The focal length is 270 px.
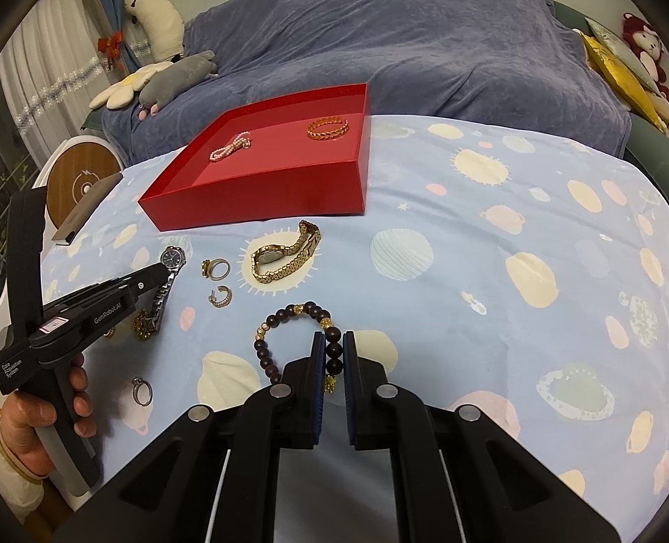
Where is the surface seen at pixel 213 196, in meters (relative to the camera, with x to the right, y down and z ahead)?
(-0.108, -0.067, 0.214)

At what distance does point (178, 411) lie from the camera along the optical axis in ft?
0.458

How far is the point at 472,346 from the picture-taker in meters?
0.138

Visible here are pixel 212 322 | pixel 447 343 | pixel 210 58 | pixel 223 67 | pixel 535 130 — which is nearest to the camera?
pixel 447 343

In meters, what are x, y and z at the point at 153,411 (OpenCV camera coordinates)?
(-0.130, 0.101, 0.140)

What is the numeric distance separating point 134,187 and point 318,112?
1.189ft

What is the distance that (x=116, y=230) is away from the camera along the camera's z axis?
0.984ft

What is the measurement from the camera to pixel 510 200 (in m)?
0.203

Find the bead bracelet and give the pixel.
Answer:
(263, 357)

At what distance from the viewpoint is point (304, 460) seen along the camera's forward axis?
0.116 metres

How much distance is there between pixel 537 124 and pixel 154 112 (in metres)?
1.469

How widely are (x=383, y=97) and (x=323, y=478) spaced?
2.687ft

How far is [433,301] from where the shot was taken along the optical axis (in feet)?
0.529

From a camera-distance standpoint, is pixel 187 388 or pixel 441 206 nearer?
pixel 187 388

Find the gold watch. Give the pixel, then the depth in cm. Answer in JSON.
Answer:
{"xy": [286, 257], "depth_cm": 20.4}

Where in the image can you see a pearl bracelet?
(229, 151)

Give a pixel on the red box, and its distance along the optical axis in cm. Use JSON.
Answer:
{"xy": [263, 196], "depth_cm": 21.1}

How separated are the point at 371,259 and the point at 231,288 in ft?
0.354

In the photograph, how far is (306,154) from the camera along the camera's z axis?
11.74 inches

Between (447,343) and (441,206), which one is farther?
(441,206)

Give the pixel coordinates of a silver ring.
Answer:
(141,390)

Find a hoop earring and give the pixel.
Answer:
(222, 297)

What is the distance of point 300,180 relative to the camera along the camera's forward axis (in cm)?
19.3
